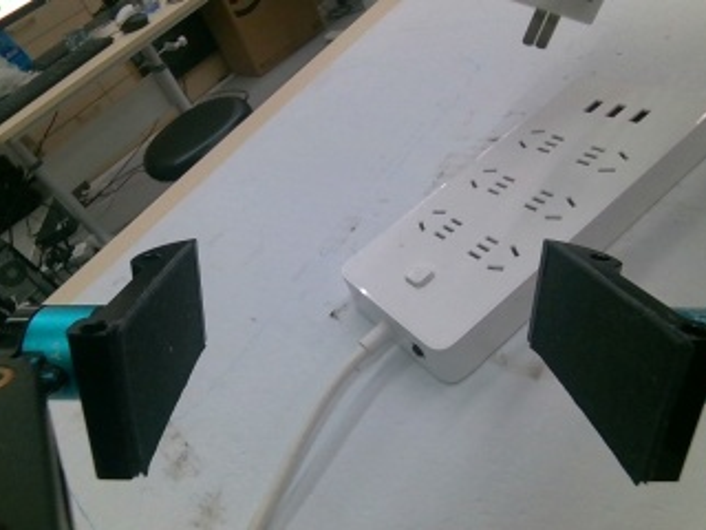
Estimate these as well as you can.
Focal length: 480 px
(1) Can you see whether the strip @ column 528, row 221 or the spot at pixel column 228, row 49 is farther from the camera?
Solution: spot at pixel column 228, row 49
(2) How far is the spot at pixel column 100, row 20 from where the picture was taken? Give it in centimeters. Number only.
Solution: 156.2
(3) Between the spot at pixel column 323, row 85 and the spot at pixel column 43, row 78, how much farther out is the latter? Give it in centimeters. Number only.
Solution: 75.0
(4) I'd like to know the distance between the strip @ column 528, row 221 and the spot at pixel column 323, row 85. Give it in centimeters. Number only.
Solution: 35.5
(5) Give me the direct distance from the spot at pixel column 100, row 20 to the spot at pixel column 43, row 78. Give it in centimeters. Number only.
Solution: 41.4
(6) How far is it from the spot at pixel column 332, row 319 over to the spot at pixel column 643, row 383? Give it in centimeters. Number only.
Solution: 22.5
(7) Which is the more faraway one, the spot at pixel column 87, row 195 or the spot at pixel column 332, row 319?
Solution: spot at pixel column 87, row 195
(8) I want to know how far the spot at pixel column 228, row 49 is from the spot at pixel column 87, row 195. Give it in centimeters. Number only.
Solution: 111.4
